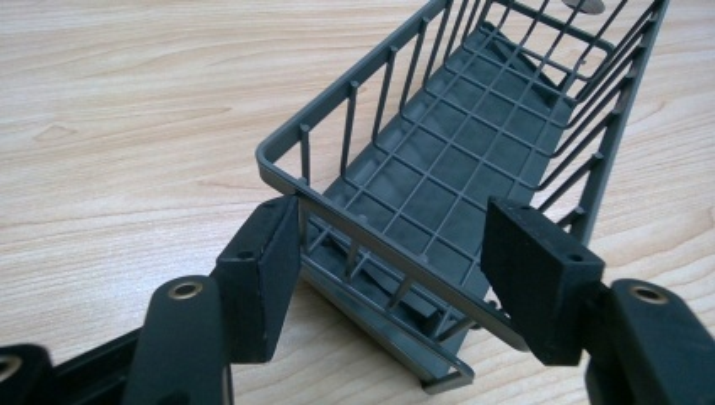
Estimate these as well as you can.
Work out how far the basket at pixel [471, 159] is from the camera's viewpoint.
approximately 22 cm
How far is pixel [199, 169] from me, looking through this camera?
approximately 22 cm
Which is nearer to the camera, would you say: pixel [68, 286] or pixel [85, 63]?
pixel [68, 286]
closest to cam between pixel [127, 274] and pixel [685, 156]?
pixel [127, 274]
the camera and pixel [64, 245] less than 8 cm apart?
no
